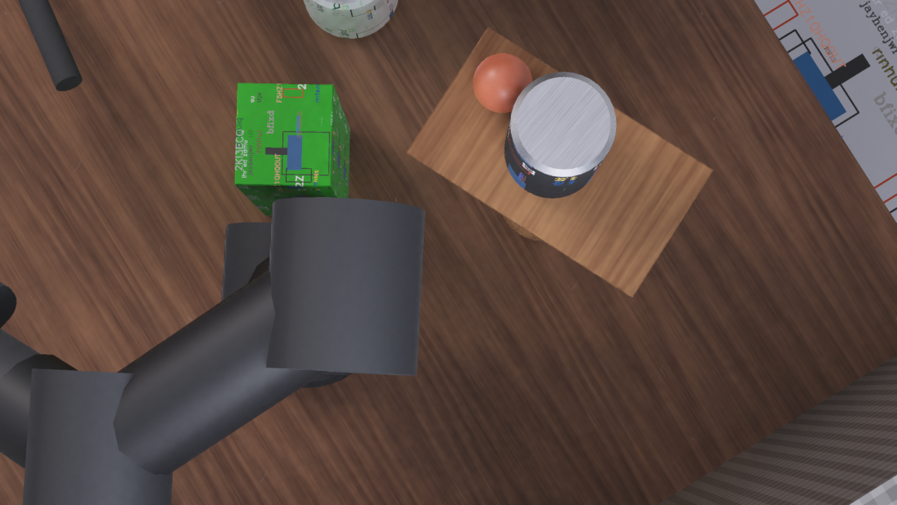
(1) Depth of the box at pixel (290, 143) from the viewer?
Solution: About 1.16 m
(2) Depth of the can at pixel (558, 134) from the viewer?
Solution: About 1.03 m
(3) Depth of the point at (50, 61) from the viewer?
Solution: About 1.30 m
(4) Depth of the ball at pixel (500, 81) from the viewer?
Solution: About 1.12 m
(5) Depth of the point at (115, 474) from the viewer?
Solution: About 1.01 m
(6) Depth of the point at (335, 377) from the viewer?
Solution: About 1.32 m
